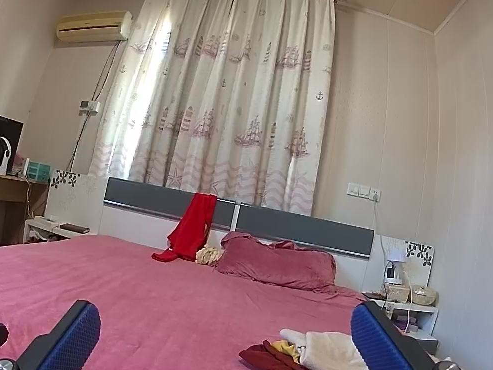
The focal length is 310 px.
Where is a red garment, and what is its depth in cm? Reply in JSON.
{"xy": [190, 233], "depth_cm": 191.8}
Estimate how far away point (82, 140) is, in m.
2.223
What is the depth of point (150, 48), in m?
2.074
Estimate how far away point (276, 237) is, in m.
1.943
